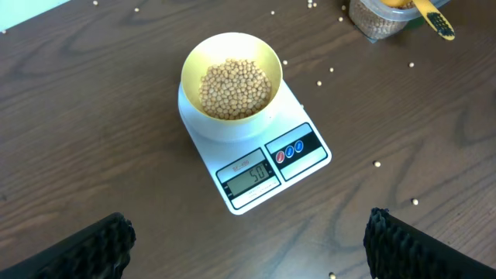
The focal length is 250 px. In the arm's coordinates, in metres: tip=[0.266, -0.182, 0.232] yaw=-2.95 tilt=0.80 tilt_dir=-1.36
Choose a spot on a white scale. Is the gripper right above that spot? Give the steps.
White scale: pixel (257, 165)
Going straight down, the gripper lands at: (252, 230)
Offset right in the image ~ 0.007 m
Offset up in the image ~ 0.079 m
Image right, in the arm's axes = (cos(yaw), sin(yaw)) = (cos(-2.95), sin(-2.95)) = (-0.982, -0.190)
Image up, in the arm's axes = (-sin(yaw), cos(yaw)) = (0.190, -0.982)
Move = offset right * image right + offset up * image up = 0.007 * (-0.982, -0.190) + 0.079 * (0.190, -0.982) = (0.008, -0.079) m
New position = tip + move = (0.266, -0.182) + (0.008, -0.079) = (0.274, -0.261) m
Distance to move = sqrt(0.008**2 + (-0.079)**2) = 0.079 m
Lined up (within 0.02 m)? 0.079 >= 0.02, so no
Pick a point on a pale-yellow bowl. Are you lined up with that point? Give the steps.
Pale-yellow bowl: pixel (238, 46)
Going straight down, the gripper lands at: (252, 230)
Offset right in the image ~ -0.018 m
Offset up in the image ~ 0.226 m
Image right, in the arm's axes = (cos(yaw), sin(yaw)) = (cos(-2.95), sin(-2.95)) = (-0.982, -0.190)
Image up, in the arm's axes = (-sin(yaw), cos(yaw)) = (0.190, -0.982)
Move = offset right * image right + offset up * image up = -0.018 * (-0.982, -0.190) + 0.226 * (0.190, -0.982) = (0.061, -0.219) m
New position = tip + move = (0.266, -0.182) + (0.061, -0.219) = (0.327, -0.401) m
Distance to move = sqrt(0.061**2 + (-0.219)**2) = 0.227 m
Lined up (within 0.02 m)? 0.227 >= 0.02, so no
